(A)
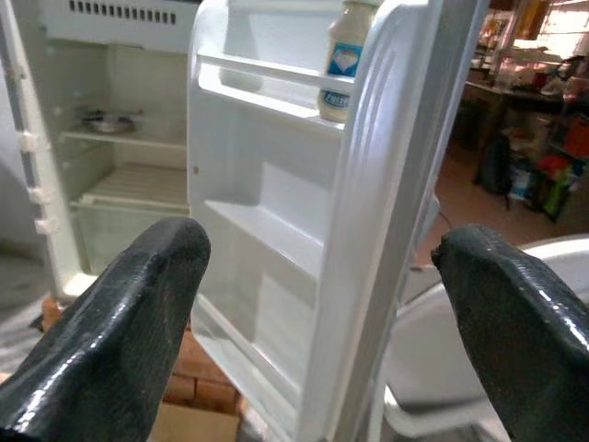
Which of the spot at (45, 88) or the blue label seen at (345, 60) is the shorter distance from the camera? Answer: The blue label seen at (345, 60)
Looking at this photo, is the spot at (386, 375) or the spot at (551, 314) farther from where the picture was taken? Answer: The spot at (386, 375)
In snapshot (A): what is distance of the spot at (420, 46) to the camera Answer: 34.6cm
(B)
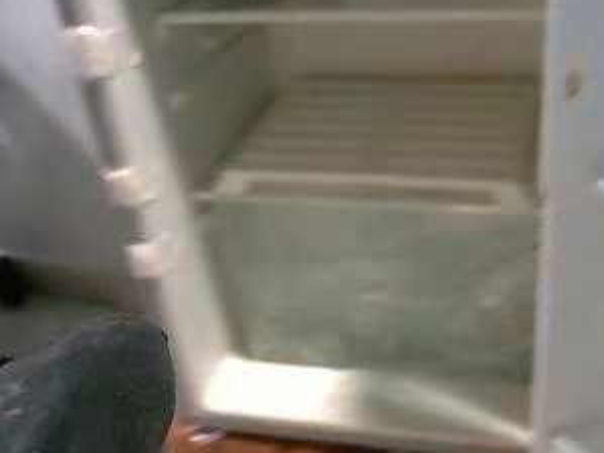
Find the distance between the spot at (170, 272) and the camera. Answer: 83.4cm
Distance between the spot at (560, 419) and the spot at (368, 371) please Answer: 33.7cm
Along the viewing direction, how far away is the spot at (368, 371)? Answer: 90.0cm
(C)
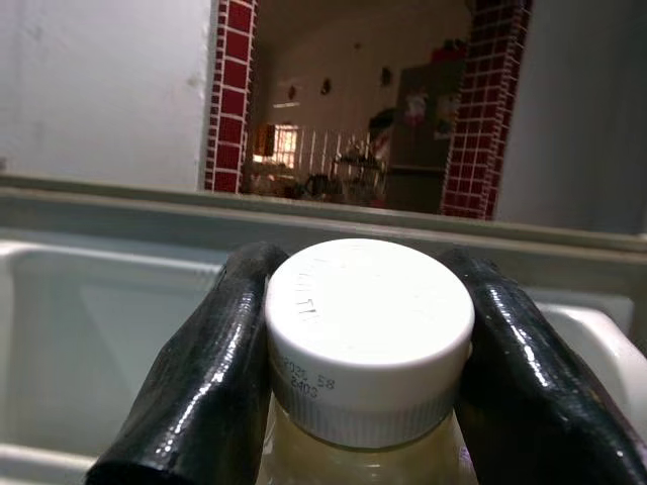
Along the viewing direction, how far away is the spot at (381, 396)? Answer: 5.9cm
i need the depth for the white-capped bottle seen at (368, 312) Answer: 6.5cm
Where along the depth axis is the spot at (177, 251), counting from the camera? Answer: 24.9cm
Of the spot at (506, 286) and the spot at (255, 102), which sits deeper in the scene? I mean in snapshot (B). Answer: The spot at (255, 102)
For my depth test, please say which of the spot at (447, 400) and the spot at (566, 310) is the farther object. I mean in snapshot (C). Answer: The spot at (566, 310)
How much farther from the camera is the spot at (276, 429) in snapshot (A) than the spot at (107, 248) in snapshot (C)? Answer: 36.4cm
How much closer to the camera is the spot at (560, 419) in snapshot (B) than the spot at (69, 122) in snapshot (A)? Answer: 30.0cm
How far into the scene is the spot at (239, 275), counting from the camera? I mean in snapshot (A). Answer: 74.4cm
